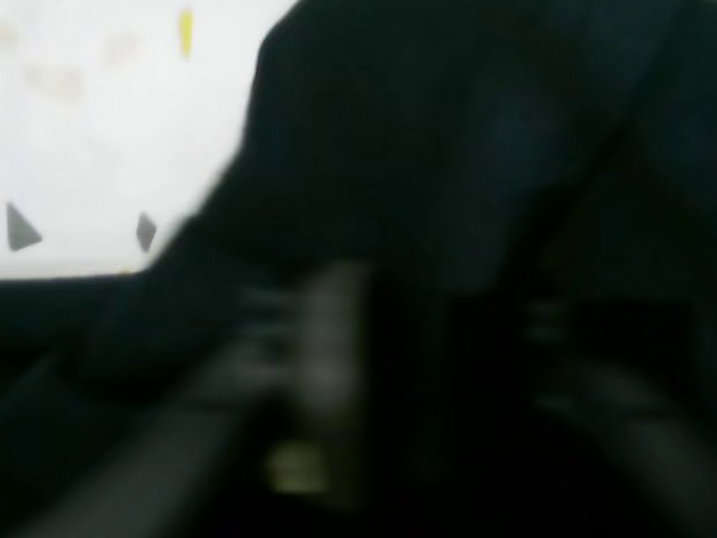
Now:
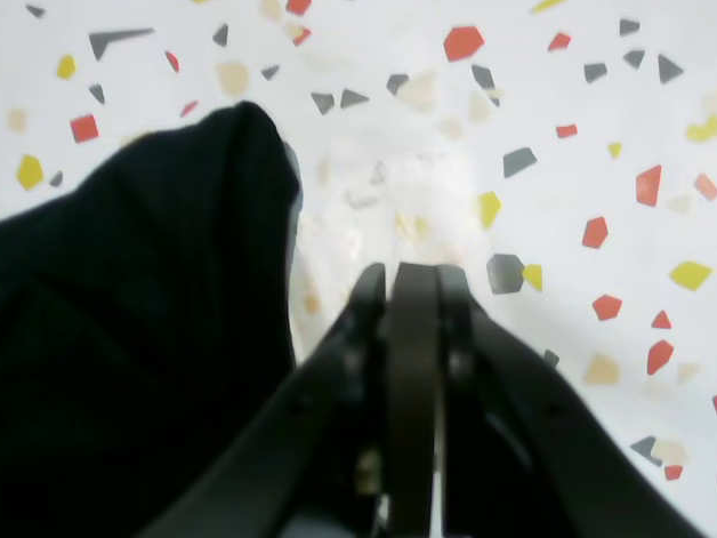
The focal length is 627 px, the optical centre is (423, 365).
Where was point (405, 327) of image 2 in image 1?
on the gripper
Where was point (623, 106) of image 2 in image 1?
out of view
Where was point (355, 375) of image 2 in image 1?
on the gripper
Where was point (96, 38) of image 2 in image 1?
out of view
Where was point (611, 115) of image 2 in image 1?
out of view
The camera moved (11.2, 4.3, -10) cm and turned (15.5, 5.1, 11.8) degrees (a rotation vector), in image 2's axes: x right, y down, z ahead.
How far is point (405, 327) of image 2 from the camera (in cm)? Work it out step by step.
In image 1: it moves with the camera, so can't triangulate
Depth by eye: about 9.9 cm
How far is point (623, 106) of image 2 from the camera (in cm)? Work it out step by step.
In image 1: out of view, so can't triangulate
Depth by eye: about 21.3 cm
